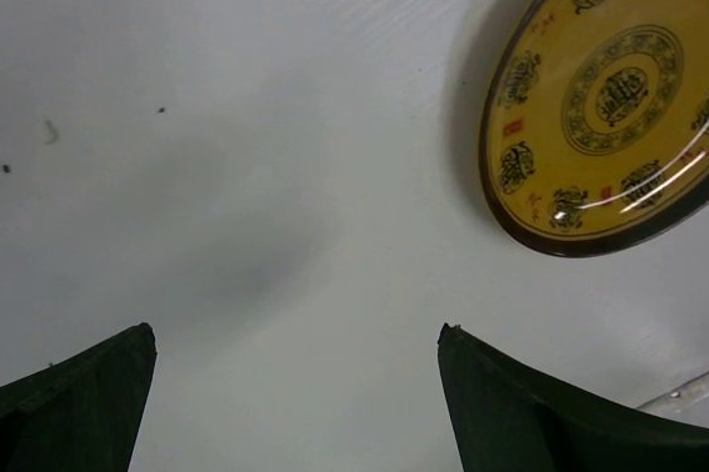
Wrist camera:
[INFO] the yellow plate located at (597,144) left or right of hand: right
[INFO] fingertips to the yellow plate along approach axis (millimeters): 108
